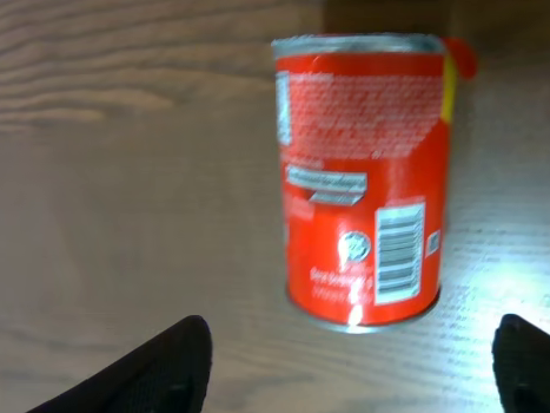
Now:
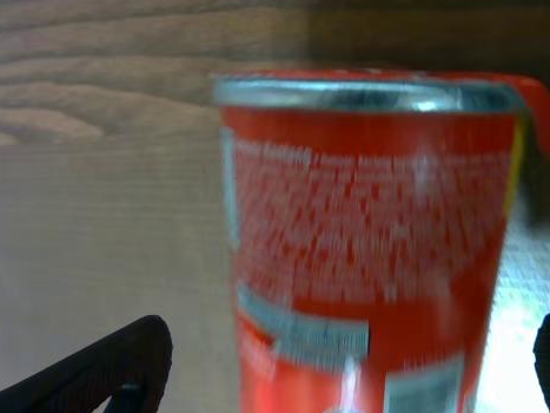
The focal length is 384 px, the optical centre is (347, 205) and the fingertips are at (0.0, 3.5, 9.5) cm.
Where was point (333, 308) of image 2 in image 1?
[346, 165]
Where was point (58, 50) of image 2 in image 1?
[141, 43]
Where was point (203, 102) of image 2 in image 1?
[250, 74]
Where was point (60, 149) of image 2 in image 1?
[141, 118]
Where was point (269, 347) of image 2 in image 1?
[309, 198]
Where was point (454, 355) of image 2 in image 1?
[418, 202]
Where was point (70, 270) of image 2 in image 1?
[146, 216]
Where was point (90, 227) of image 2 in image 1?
[162, 178]
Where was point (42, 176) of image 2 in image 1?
[125, 141]
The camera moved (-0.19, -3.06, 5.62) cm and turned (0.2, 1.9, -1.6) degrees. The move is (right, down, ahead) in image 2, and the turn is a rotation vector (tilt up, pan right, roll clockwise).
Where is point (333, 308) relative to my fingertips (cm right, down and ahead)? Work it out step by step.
Same point in image 1: (346, 165)
Lens distortion: small
Corrected for the turn = (346, 165) rotated by (-0.2, -1.9, 1.6) degrees = (334, 166)
Shift in y = 166 - 308 = -142 px
Pixels from centre = 166 - 205 = -39 px
Depth = (focal length * move down - pixels from centre * move ahead) / shift = (384 * (-3.06) - (-39) * 5.62) / (-142) = (-1175.04 - (-219.18)) / (-142) = -955.86 / (-142) = 6.7 cm
Right of the camera = (x - centre x) * depth / focal length = (333 - 347) * 6.7 / 384 = -0.2 cm
Down from the camera = (y - centre y) * depth / focal length = (308 - 205) * 6.7 / 384 = 1.8 cm
Offset = (right, down, depth) - fingertips = (-0.2, 1.8, 6.7) - (0.0, 3.5, 9.5) = (-0.2, -1.7, -2.8) cm
Between the fingers? no
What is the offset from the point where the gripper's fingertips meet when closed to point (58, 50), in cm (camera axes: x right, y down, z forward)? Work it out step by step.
Same point in image 1: (141, 43)
Lens distortion: small
Corrected for the turn = (141, 43) rotated by (-0.2, -1.9, 1.6) degrees = (129, 36)
Shift in x = 129 - 58 = 71 px
Pixels from centre = 129 - 347 = -218 px
Depth = (focal length * move right - pixels from centre * move ahead) / shift = (384 * (-0.19) - (-218) * 5.62) / 71 = (-72.96 - (-1225.16)) / 71 = 1152.2 / 71 = 16.2 cm
Right of the camera: about -12.4 cm
Down from the camera: about -6.7 cm
Offset = (right, down, depth) - fingertips = (-12.4, -6.7, 16.2) - (0.0, 3.5, 9.5) = (-12.4, -10.2, 6.7) cm
Between the fingers? no
